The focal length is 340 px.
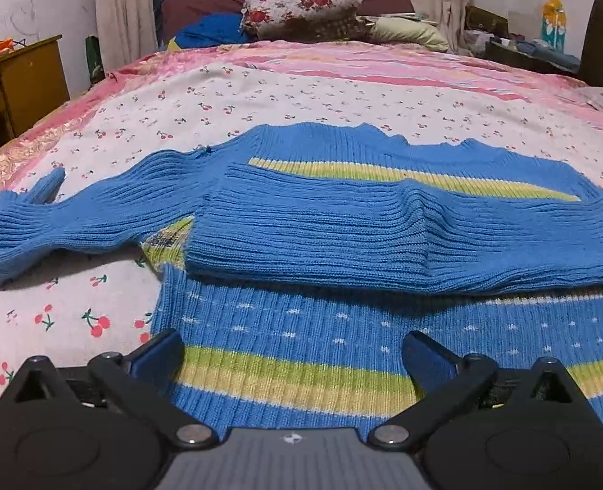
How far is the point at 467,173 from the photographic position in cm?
24.6

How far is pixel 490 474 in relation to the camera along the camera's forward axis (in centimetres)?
4.2

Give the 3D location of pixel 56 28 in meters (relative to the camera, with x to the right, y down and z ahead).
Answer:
(-1.505, -1.376, 1.340)

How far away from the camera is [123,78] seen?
74.9 centimetres

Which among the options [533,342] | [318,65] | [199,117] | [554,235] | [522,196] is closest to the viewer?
[533,342]

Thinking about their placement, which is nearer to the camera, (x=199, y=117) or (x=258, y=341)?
(x=258, y=341)

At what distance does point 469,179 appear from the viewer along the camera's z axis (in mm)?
240

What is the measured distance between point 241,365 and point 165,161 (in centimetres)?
17.2

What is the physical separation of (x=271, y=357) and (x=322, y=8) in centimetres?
170.4

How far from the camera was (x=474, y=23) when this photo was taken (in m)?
1.599

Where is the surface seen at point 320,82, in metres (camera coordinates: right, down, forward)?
(0.033, -0.268, 0.510)

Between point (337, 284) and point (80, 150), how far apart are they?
0.388 meters

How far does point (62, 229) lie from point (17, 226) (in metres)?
0.072

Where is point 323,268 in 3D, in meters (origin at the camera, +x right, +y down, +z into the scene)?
(0.010, 0.011, 0.157)

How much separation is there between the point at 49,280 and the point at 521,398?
0.790 ft

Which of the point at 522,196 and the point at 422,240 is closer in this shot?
the point at 422,240

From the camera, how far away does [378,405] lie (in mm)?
124

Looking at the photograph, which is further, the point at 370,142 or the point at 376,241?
the point at 370,142

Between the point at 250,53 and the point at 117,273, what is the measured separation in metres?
0.824

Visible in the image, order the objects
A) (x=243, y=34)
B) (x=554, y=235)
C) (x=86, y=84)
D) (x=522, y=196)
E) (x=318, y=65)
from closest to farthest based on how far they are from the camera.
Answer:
(x=554, y=235), (x=522, y=196), (x=318, y=65), (x=243, y=34), (x=86, y=84)

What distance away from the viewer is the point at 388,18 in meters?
1.377

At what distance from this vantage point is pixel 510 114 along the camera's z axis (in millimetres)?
430

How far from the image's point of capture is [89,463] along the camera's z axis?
0.137 feet
